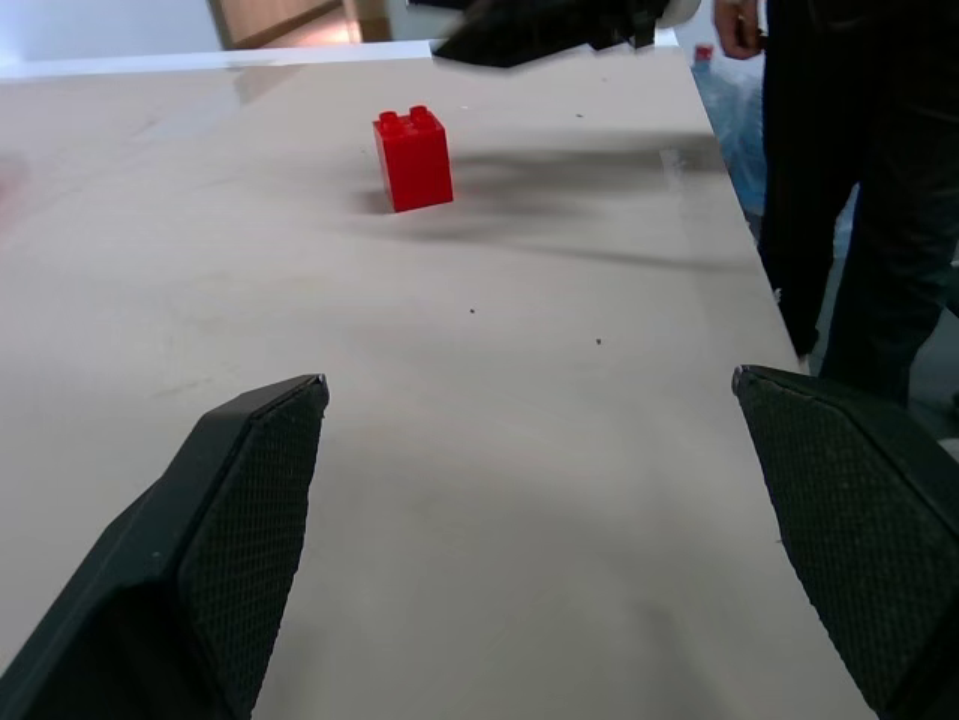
The real-world width of the red cube at (411, 141) is close to 3 centimetres.
The red cube at (411, 141) sits 27 centimetres from the camera.
